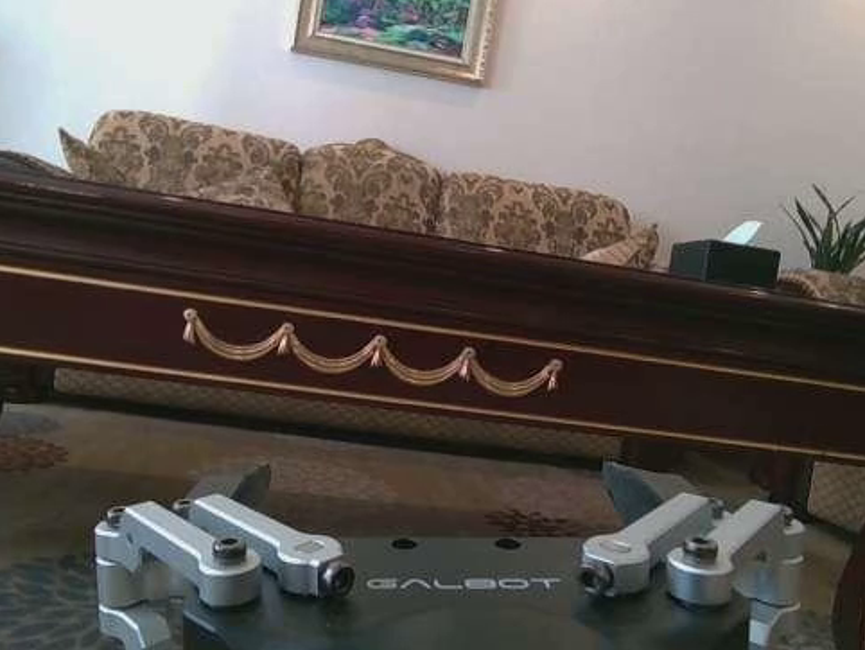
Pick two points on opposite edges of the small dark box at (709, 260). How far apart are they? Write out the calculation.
Physical size: about 16.4 cm
Opposite edges: (672, 255), (777, 270)
Size in pixels = sqrt((777 - 672)^2 + (270 - 255)^2) = 106 px
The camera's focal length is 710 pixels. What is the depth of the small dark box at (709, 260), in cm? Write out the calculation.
Distance from the camera = focal length * physical size / size in pixels = 710 * 16.4 / 106 = 109.8 cm
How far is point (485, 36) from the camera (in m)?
2.901
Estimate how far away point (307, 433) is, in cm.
201.1
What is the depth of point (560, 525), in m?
1.479
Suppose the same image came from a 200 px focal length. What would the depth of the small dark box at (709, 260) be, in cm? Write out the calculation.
Distance from the camera = focal length * physical size / size in pixels = 200 * 16.4 / 106 = 30.9 cm
